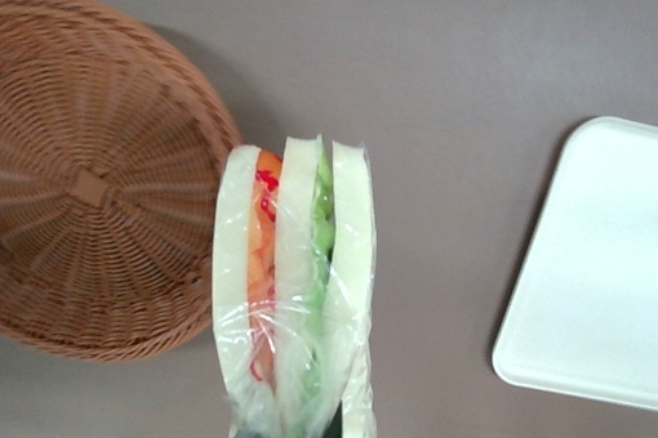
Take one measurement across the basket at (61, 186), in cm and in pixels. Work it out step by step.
Real size ≈ 28.9 cm
Edge pixels: (92, 1), (92, 360)
Size in pixels = 360 - 1 = 359 px
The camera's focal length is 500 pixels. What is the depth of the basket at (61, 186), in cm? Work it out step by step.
Distance = focal length * real size / size in pixels = 500 * 28.9 / 359 = 40.3 cm
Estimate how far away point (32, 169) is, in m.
0.423
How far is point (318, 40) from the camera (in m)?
0.402
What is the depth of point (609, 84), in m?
0.413
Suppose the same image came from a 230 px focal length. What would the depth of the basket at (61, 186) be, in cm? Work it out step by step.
Distance = focal length * real size / size in pixels = 230 * 28.9 / 359 = 18.5 cm
